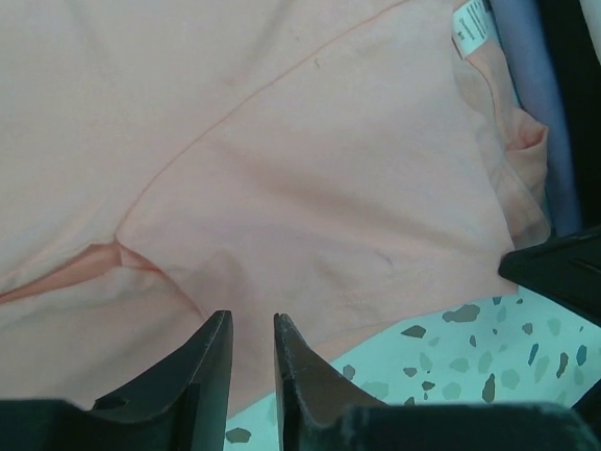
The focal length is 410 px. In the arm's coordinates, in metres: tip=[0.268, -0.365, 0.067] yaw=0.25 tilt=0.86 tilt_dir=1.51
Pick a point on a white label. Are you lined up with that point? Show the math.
White label: at (471, 26)
Spot straight below the gripper: (221, 300)
Error right in the picture ≈ 0.158 m
Error up in the picture ≈ 0.161 m
Picture right, in the arm's axes = (cos(yaw), sin(yaw)) = (cos(0.25), sin(0.25)) = (0.969, 0.247)
Picture up, in the arm's axes = (-sin(yaw), cos(yaw)) = (-0.247, 0.969)
Move = error right × picture right + error up × picture up = 0.158 × (0.969, 0.247) + 0.161 × (-0.247, 0.969) = (0.113, 0.195) m
Goal = tip + move = (0.268, -0.365) + (0.113, 0.195) = (0.381, -0.170) m
Length of the move = √(0.113² + 0.195²) = 0.225 m
Lined up (within 0.02 m)? 0.225 ≥ 0.02, so no
